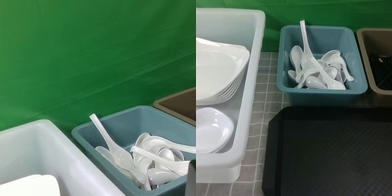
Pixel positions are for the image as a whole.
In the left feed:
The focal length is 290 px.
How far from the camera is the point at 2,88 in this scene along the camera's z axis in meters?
0.612

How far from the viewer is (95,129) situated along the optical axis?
2.382 feet

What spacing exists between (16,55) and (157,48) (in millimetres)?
372

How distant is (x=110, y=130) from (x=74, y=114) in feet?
0.357

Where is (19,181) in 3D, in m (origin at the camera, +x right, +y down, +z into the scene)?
(-0.158, 0.168, 0.584)

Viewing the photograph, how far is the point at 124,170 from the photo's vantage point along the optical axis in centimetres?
65.0

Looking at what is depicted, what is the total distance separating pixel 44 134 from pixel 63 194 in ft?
0.423

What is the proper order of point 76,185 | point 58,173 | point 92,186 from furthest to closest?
point 58,173
point 76,185
point 92,186

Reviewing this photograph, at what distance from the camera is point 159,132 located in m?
0.744

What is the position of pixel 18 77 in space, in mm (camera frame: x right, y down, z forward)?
(-169, -44, 622)

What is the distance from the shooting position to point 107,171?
1.809 feet

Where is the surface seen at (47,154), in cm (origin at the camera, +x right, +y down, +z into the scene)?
(-10.6, 12.1, 61.7)

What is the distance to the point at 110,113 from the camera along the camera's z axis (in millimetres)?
763

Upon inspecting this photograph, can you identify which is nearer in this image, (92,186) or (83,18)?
(92,186)

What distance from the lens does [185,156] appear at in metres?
0.653

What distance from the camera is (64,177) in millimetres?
550

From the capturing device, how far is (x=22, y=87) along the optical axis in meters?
0.631

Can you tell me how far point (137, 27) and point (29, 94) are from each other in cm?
31.5

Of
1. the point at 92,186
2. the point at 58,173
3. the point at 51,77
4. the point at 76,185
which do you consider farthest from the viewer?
the point at 51,77

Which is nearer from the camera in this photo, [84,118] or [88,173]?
[88,173]

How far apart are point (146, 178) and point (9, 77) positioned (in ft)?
1.151

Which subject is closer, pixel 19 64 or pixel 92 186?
pixel 92 186

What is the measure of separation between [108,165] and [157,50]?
1.211 ft
